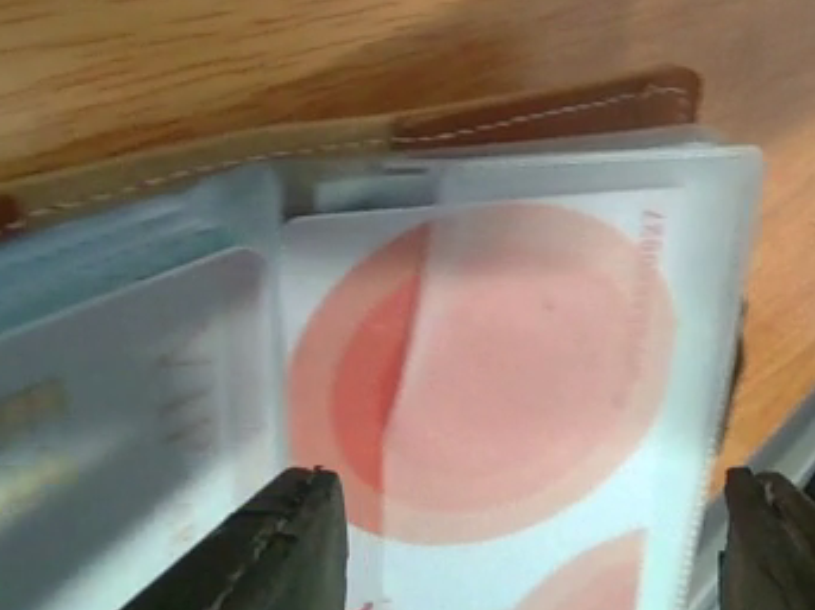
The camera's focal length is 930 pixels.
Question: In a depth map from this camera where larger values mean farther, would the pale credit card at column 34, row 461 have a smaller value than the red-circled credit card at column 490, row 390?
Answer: yes

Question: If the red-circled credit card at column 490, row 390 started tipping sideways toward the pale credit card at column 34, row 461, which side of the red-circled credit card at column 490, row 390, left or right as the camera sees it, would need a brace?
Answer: left

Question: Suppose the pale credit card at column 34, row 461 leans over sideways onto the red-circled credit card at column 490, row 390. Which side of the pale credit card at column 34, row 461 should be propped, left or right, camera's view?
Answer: right

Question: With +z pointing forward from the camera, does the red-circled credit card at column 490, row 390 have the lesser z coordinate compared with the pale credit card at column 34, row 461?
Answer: no

